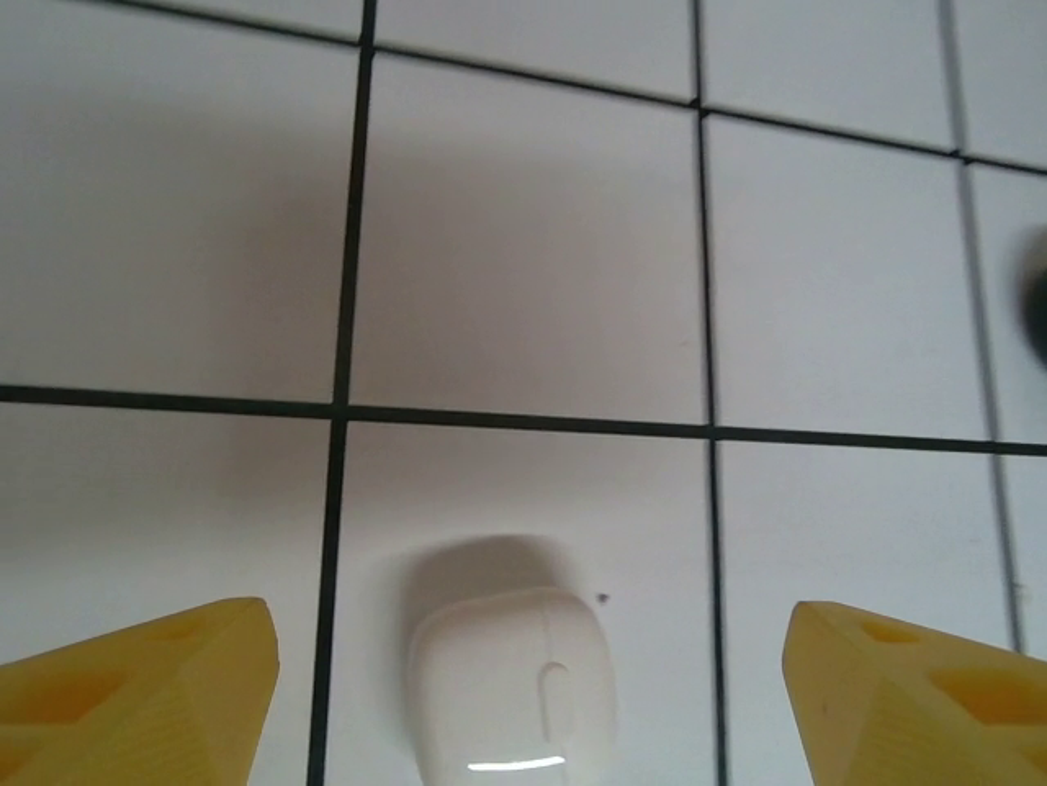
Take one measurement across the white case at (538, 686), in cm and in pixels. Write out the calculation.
Physical size ≈ 4.6 cm
Edge pixels: (408, 686), (614, 686)
Apparent size = 614 - 408 = 206 px
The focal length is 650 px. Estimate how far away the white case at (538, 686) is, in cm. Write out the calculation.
Distance from the camera = focal length * physical size / apparent size = 650 * 4.6 / 206 = 14.5 cm
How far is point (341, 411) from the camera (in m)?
0.157
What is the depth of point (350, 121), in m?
0.170
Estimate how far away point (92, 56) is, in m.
0.157
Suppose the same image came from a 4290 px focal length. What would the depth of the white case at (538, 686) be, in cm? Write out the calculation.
Distance from the camera = focal length * physical size / apparent size = 4290 * 4.6 / 206 = 95.8 cm
